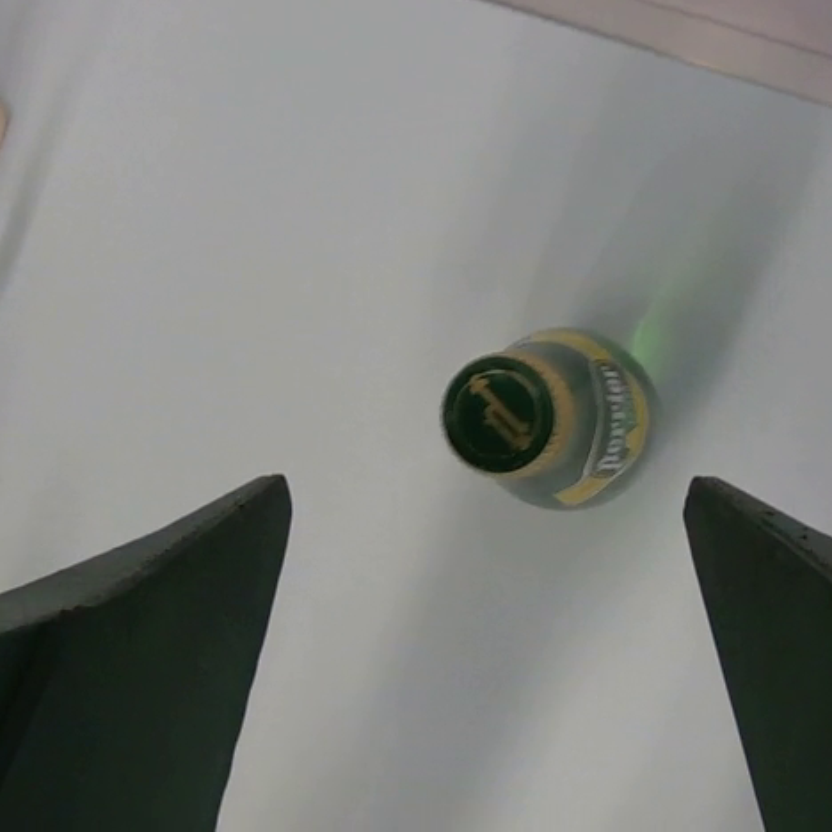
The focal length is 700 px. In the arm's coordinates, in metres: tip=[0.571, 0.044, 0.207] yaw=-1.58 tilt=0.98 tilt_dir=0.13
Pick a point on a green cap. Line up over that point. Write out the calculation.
Green cap: at (496, 400)
Spot straight below the gripper: (486, 487)
Offset right in the picture ≈ 0.002 m
Offset up in the picture ≈ 0.019 m
Picture right, in the arm's axes = (cos(yaw), sin(yaw)) = (cos(-1.58), sin(-1.58)) = (-0.009, -1.000)
Picture up, in the arm's axes = (-sin(yaw), cos(yaw)) = (1.000, -0.009)
Move = offset right * picture right + offset up * picture up = 0.002 * (-0.009, -1.000) + 0.019 * (1.000, -0.009) = (0.019, -0.002) m
Target = tip + move = (0.571, 0.044) + (0.019, -0.002) = (0.590, 0.042) m
Length of the move = sqrt(0.019^2 + (-0.002)^2) = 0.019 m
Lined up to begin with (within 0.02 m)? 0.019 < 0.02, so yes
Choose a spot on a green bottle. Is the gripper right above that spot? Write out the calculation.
Green bottle: at (552, 415)
Spot straight below the gripper: (486, 487)
Offset right in the picture ≈ 0.014 m
Offset up in the picture ≈ 0.015 m
Picture right, in the arm's axes = (cos(yaw), sin(yaw)) = (cos(-1.58), sin(-1.58)) = (-0.009, -1.000)
Picture up, in the arm's axes = (-sin(yaw), cos(yaw)) = (1.000, -0.009)
Move = offset right * picture right + offset up * picture up = 0.014 * (-0.009, -1.000) + 0.015 * (1.000, -0.009) = (0.015, -0.014) m
Target = tip + move = (0.571, 0.044) + (0.015, -0.014) = (0.586, 0.030) m
Length of the move = sqrt(0.015^2 + (-0.014)^2) = 0.021 m
Lined up (within 0.02 m)? 0.021 >= 0.02, so no
